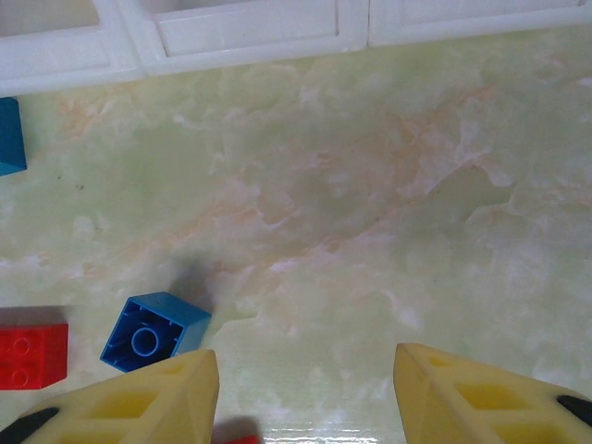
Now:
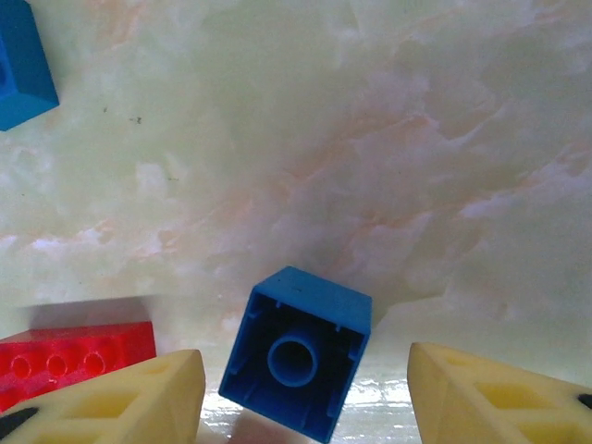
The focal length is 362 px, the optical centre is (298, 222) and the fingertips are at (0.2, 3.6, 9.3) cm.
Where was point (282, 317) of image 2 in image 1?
[143, 316]
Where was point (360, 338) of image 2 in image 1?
[181, 329]
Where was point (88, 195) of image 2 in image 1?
[36, 233]
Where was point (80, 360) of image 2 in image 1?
[11, 343]
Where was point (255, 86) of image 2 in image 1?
[160, 177]
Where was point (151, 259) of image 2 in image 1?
[74, 280]
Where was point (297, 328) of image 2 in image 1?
[150, 323]
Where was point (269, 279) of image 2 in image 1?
[143, 295]
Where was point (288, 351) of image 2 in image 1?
[143, 336]
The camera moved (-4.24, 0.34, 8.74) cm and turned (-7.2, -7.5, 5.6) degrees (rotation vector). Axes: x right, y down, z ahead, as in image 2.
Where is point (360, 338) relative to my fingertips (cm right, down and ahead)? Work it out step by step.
Same point in image 1: (181, 329)
Lens distortion: small
Without the rotation = (181, 329) rotated by (7.2, 7.5, -5.6) degrees = (242, 287)
Parallax in x = 242 - 360 = -118 px
Pixels from centre = 242 - 298 = -56 px
Depth = (focal length · move right - pixels from centre · move ahead) / parallax = (362 · (-4.24) - (-56) · 8.74) / (-118) = (-1534.88 - (-489.44)) / (-118) = -1045.44 / (-118) = 8.9 cm
Right of the camera = (x - centre x) · depth / focal length = (360 - 298) · 8.9 / 362 = 1.5 cm
Down from the camera = (y - centre y) · depth / focal length = (338 - 222) · 8.9 / 362 = 2.9 cm
Offset = (right, down, depth) - fingertips = (1.5, 2.9, 8.9) - (0.2, 3.6, 9.3) = (1.3, -0.7, -0.4) cm
Between the fingers? yes
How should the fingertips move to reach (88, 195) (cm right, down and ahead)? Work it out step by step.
Same point in image 1: (36, 233)
Lens distortion: small, but there's too little parallax to triangulate reliably
Depth by eye ≈ 15.2 cm
Right of the camera = (x - centre x) · depth / focal length = (88 - 298) · 15.2 / 362 = -8.8 cm
Down from the camera = (y - centre y) · depth / focal length = (195 - 222) · 15.2 / 362 = -1.1 cm
Offset = (right, down, depth) - fingertips = (-8.8, -1.1, 15.2) - (0.2, 3.6, 9.3) = (-9.0, -4.7, 5.9) cm
Between the fingers? no
